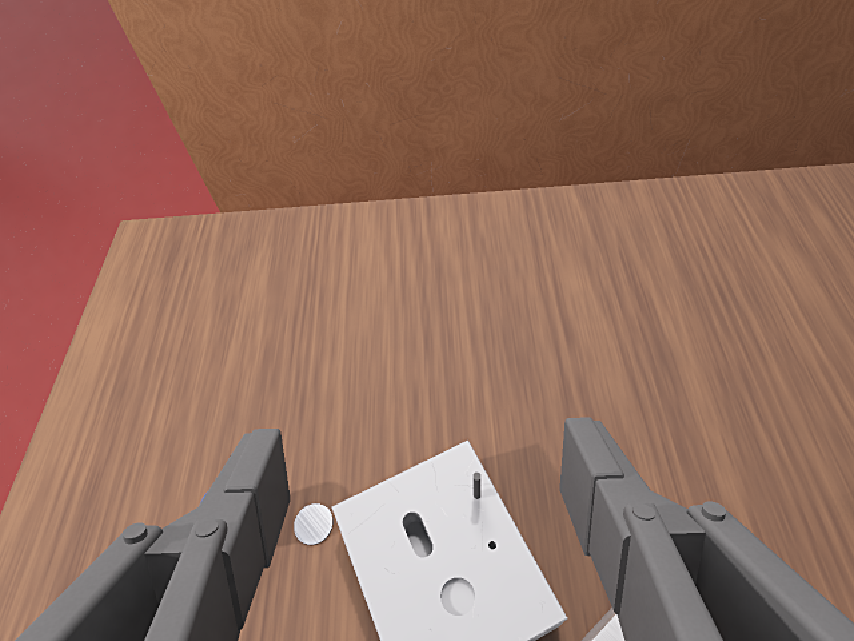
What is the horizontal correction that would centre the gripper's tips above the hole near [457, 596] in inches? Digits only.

0.6

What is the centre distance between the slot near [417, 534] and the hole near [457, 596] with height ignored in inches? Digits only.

1.4

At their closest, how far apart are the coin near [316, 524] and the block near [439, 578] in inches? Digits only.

0.3

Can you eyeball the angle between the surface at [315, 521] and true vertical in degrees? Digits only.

90

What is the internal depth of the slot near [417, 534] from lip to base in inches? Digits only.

0.8

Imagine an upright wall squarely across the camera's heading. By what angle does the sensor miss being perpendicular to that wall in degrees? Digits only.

35

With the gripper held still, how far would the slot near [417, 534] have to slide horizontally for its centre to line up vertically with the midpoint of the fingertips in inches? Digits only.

0.9

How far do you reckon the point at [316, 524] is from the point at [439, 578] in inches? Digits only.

3.7

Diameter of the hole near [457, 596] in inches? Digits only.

0.7

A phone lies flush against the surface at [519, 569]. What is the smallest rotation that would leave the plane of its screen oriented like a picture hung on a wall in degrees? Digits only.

90

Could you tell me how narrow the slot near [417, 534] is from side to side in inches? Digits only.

0.4

